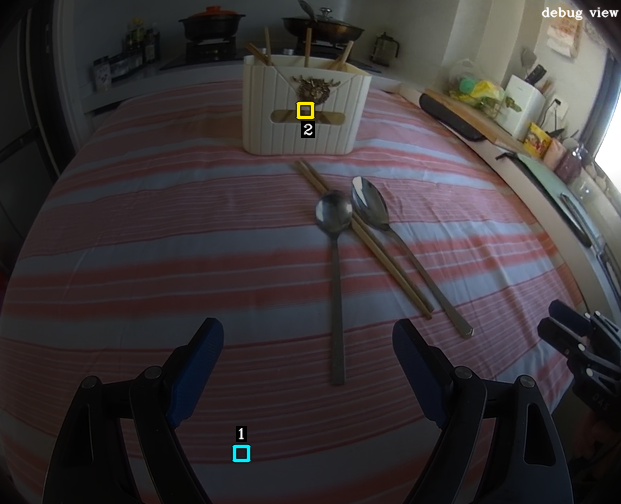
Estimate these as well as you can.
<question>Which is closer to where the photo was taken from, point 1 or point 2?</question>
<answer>point 1</answer>
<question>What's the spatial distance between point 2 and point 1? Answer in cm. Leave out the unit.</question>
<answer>34.0</answer>
